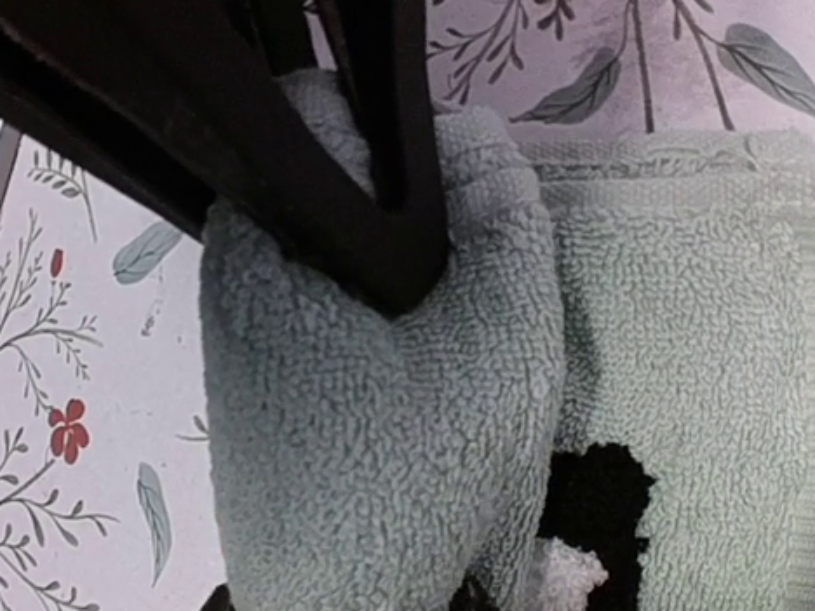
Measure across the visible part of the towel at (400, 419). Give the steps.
True size ≈ 5.1 cm
Edge pixels: (210, 432), (556, 409)
Size in the image = √((556 − 210)² + (432 − 409)²) = 347 px
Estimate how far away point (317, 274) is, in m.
0.081
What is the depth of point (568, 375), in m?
0.096
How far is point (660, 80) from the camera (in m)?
0.103
